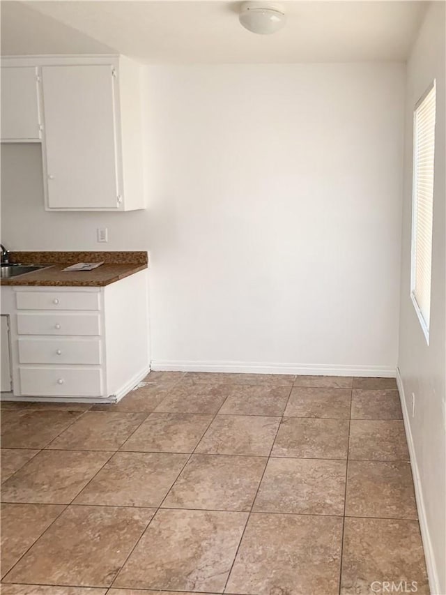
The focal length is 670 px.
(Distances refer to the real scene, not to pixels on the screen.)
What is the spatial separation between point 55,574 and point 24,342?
2127 millimetres

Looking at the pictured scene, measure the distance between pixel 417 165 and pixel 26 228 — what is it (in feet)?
9.56

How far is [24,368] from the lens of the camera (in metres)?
4.44

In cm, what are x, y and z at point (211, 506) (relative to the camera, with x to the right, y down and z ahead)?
(-5, 94, 305)

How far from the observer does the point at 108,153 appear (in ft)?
15.1

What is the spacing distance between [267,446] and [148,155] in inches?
95.4

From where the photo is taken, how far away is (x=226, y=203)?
5000 mm

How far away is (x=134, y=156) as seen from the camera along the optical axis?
4852 mm

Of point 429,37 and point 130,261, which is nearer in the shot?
point 429,37

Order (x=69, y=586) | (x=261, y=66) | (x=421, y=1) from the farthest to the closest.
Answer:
(x=261, y=66)
(x=421, y=1)
(x=69, y=586)

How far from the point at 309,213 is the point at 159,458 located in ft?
7.21

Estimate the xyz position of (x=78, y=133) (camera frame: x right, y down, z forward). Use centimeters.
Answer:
(-99, -112, 460)

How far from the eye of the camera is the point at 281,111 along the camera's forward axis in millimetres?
4828

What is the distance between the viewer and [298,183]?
4891 millimetres

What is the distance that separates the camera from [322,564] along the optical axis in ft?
8.38

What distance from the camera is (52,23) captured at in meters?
3.59

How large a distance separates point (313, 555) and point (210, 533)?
0.44 metres

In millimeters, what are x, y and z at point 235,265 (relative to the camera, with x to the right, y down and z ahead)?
(97, -241, 5070)

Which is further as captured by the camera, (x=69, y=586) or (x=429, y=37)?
(x=429, y=37)

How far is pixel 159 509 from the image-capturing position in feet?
9.93

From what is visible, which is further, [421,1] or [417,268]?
[417,268]

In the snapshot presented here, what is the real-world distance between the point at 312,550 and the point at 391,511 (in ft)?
1.60

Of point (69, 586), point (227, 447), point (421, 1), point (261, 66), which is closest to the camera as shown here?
point (69, 586)
